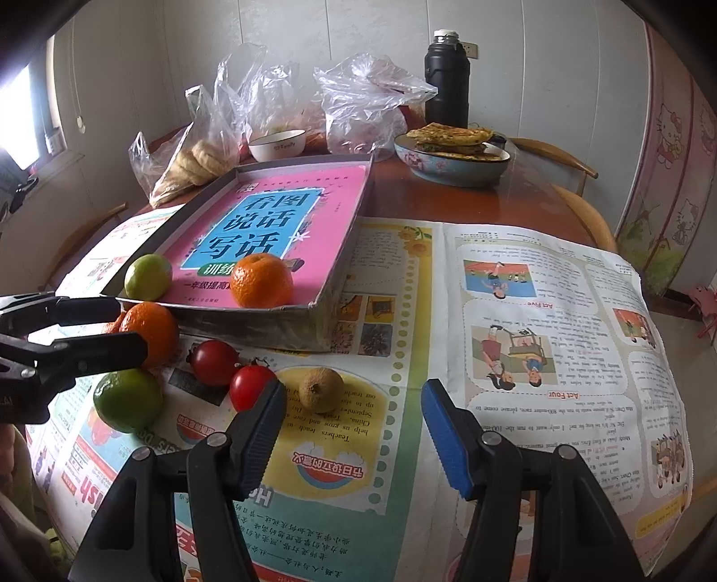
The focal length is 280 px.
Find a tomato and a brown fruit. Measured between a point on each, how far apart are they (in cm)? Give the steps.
Tomato: pixel (251, 386), depth ≈ 12.7 cm
Brown fruit: pixel (321, 388), depth ≈ 13.0 cm
Gap across the image ≈ 3.5 cm
Depth gap = 13.0 − 12.7 = 0.3 cm
Total distance = √(gap across the image² + depth gap²) = √(3.5² + 0.3²) = 3.5 cm
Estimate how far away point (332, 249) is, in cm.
22.5
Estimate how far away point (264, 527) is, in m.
0.097
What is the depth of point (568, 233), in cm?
26.2
